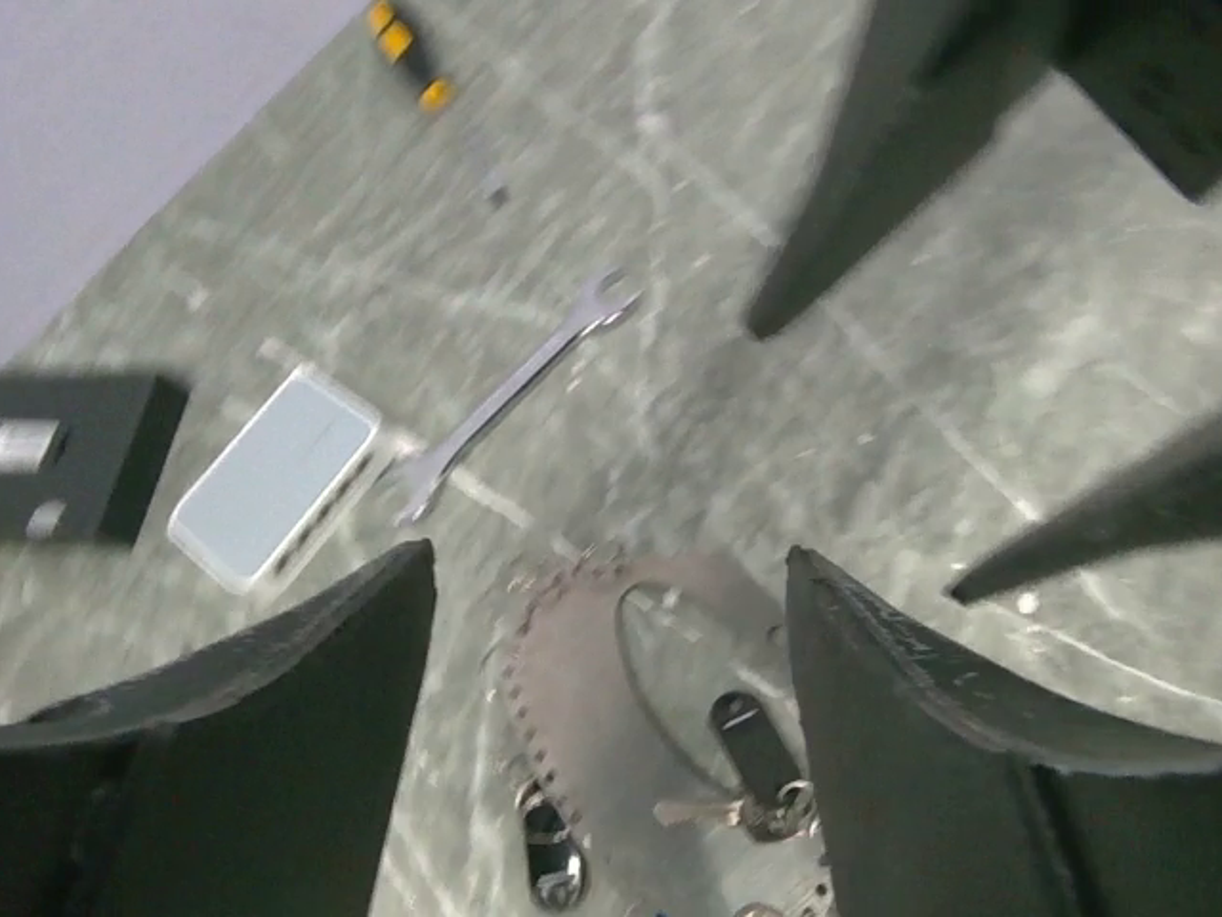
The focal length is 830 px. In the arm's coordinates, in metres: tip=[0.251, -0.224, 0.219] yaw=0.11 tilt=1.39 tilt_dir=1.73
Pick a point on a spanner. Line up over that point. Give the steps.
Spanner: pixel (602, 306)
Where the gripper would land: (750, 745)
Error right in the image ≈ -0.065 m
Error up in the image ≈ 0.217 m
Image right, in the arm's axes = (cos(yaw), sin(yaw)) = (cos(0.11), sin(0.11)) = (0.994, 0.110)
Image up, in the arm's axes = (-sin(yaw), cos(yaw)) = (-0.110, 0.994)
Move = error right × image right + error up × image up = -0.065 × (0.994, 0.110) + 0.217 × (-0.110, 0.994) = (-0.088, 0.209) m
New position = tip + move = (0.251, -0.224) + (-0.088, 0.209) = (0.163, -0.015) m
Distance to move = √((-0.088)² + 0.209²) = 0.227 m
Lined up before moving (within 0.02 m)? 0.227 ≥ 0.02, so no
